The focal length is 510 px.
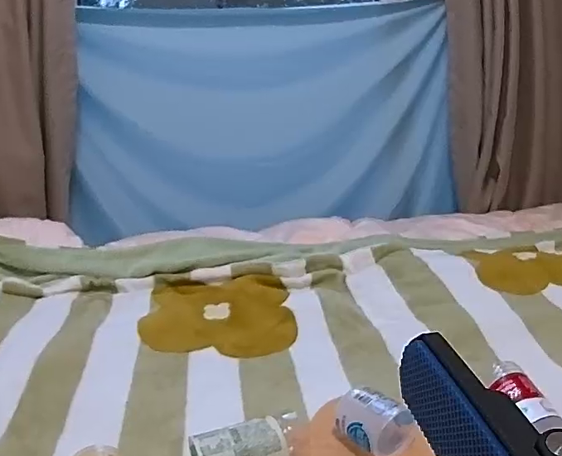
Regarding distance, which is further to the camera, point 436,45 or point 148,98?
point 436,45

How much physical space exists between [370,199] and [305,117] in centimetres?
30.1

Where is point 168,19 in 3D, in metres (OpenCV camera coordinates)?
(-0.278, -0.540, 1.221)

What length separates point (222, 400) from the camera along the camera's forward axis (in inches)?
23.27

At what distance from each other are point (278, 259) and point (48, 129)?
65.7cm

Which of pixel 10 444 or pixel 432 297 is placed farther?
pixel 432 297

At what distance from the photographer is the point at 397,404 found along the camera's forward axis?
19.39 inches

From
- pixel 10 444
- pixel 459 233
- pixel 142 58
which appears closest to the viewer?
pixel 10 444

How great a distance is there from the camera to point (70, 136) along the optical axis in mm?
1166

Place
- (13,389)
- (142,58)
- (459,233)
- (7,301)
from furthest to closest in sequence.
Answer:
(142,58), (459,233), (7,301), (13,389)

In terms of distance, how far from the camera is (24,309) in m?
0.753

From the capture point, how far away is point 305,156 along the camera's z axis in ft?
4.525

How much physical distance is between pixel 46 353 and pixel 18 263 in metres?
0.272

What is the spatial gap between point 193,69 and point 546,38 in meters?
0.993

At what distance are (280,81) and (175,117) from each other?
0.294 meters

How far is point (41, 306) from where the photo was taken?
76.8cm

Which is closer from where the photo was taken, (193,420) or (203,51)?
(193,420)

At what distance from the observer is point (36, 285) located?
0.816 m

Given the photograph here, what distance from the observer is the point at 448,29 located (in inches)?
49.12

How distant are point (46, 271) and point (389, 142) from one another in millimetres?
978

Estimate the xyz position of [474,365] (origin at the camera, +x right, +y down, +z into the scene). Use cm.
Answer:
(26.0, 18.1, 62.7)

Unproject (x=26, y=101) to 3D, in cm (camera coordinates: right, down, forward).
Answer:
(-57.0, -28.6, 102.7)

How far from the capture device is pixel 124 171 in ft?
4.236
